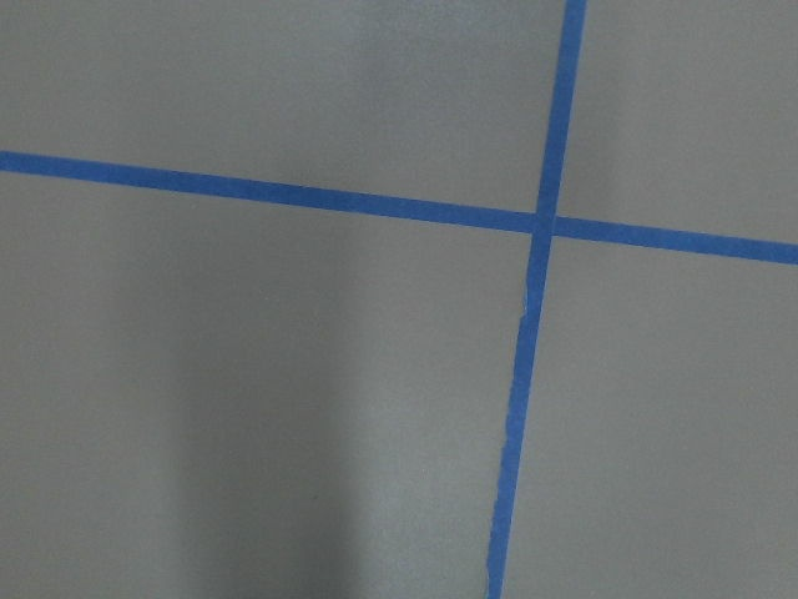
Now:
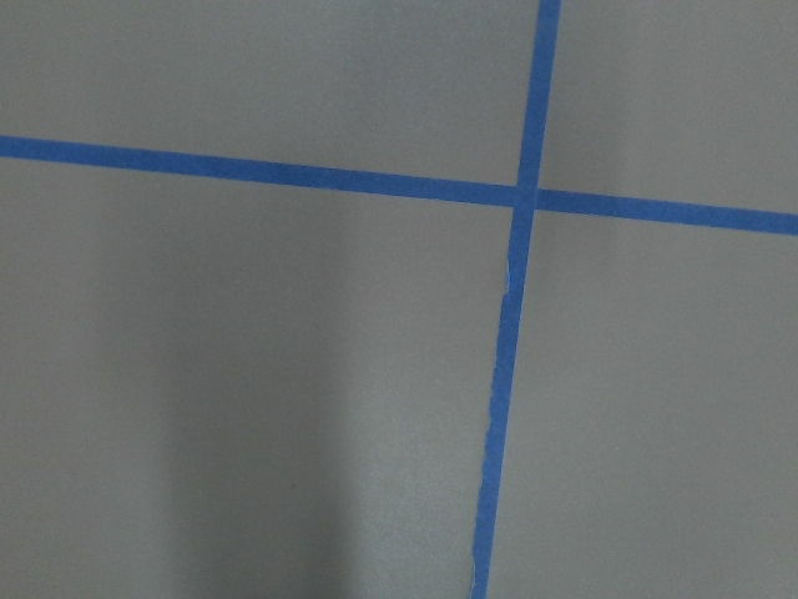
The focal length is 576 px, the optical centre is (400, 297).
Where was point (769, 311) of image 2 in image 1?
[776, 337]
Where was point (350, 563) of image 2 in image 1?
[369, 572]
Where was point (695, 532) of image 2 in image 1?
[702, 549]
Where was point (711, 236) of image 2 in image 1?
[721, 264]
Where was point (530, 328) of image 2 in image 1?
[546, 349]
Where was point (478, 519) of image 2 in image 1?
[492, 533]
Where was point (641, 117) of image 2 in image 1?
[656, 150]
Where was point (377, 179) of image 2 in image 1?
[402, 204]
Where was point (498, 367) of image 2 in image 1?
[514, 386]
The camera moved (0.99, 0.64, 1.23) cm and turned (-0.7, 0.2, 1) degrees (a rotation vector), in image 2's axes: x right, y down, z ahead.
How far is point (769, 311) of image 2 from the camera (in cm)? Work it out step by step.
In image 1: (776, 337)
Lens distortion: small
Corrected for the turn = (776, 337) rotated by (0.7, -0.2, -1) degrees = (773, 323)
Disparity in y = 323 - 311 = 12 px
Pixels from centre = 323 - 297 = 26 px
Depth = (focal length × move down - pixels from centre × move ahead) / disparity = (576 × 0.64 - 26 × 1.23) / 12 = (368.64 - 31.98) / 12 = 336.66 / 12 = 28.1 cm
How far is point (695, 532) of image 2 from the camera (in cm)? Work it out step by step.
In image 1: (702, 549)
Lens distortion: small
Corrected for the turn = (702, 549) rotated by (0.7, -0.2, -1) degrees = (702, 535)
Disparity in x = 702 - 695 = 7 px, too small to triangulate
Depth ≈ 29.4 cm
